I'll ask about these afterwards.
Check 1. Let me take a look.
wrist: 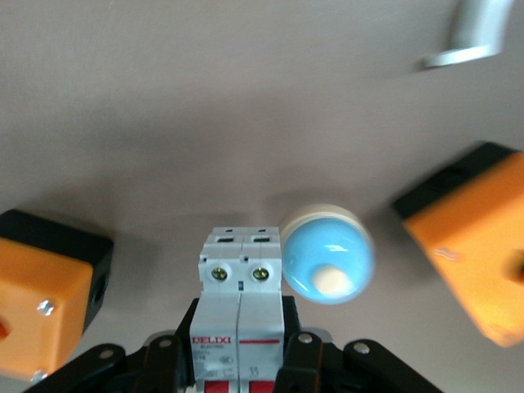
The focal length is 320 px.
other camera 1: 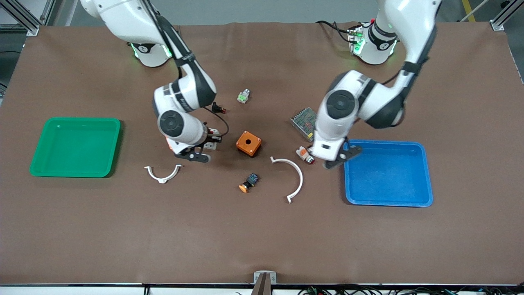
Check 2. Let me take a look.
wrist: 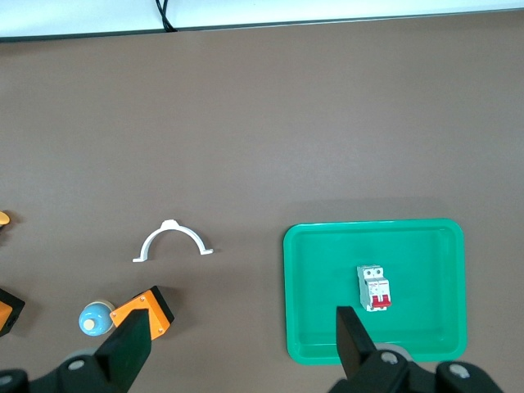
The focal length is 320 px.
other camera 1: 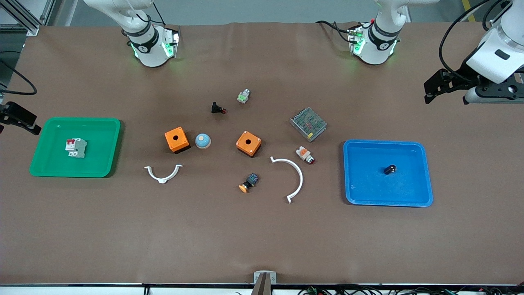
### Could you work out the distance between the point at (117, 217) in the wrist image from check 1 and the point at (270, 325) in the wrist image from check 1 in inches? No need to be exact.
6

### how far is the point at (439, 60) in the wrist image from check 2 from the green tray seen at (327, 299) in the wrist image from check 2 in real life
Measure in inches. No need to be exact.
20

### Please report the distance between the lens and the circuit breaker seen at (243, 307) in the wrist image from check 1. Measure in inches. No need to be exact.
5

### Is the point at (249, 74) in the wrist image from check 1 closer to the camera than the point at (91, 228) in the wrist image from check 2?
Yes

